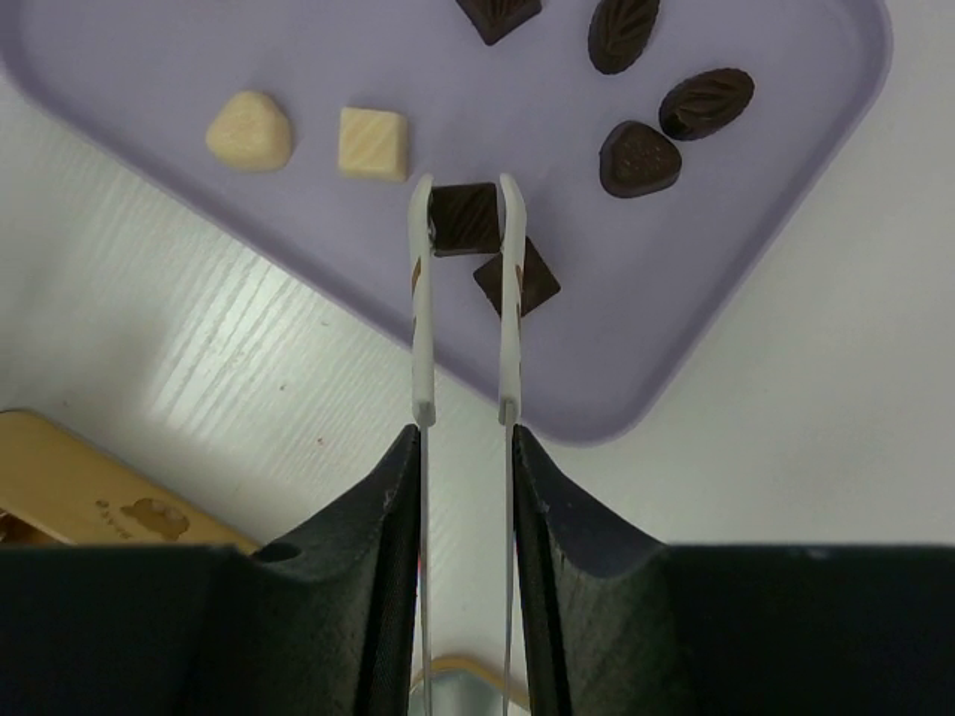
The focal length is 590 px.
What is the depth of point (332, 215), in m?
0.247
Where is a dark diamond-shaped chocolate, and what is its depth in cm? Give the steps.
Position in the image: (463, 209)
Edges: (462, 185), (467, 255)
Size in pixels = sqrt((467 - 462)^2 + (255 - 185)^2) = 70 px
Physical size: about 2.3 cm
Distance = focal length * physical size / size in pixels = 590 * 2.3 / 70 = 19.4 cm
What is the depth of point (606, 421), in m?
0.264
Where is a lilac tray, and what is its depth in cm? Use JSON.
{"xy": [138, 73], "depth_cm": 23.6}
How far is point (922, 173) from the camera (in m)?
0.250
